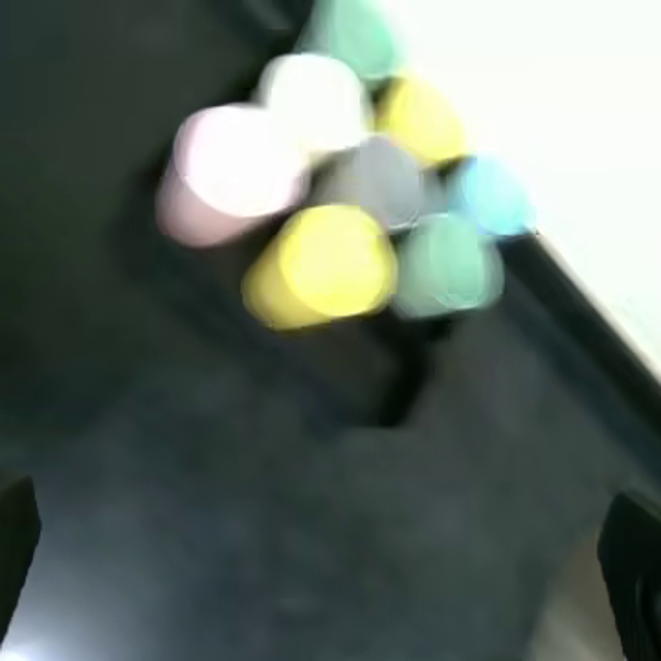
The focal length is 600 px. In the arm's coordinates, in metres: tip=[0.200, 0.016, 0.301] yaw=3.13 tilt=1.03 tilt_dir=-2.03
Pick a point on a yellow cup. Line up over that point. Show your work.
Yellow cup: at (320, 281)
Where the gripper would land: (4, 569)
Gap right in the image ≈ 0.136 m
Gap up in the image ≈ 0.176 m
Image right, in the arm's axes = (cos(yaw), sin(yaw)) = (cos(3.13), sin(3.13)) = (-1.000, 0.012)
Image up, in the arm's axes = (-sin(yaw), cos(yaw)) = (-0.012, -1.000)
Move = gap right × image right + gap up × image up = 0.136 × (-1.000, 0.012) + 0.176 × (-0.012, -1.000) = (-0.138, -0.174) m
Goal = tip + move = (0.200, 0.016) + (-0.138, -0.174) = (0.062, -0.158) m
Length of the move = √((-0.138)² + (-0.174)²) = 0.222 m
Lined up to begin with (within 0.02 m)? 0.222 ≥ 0.02, so no
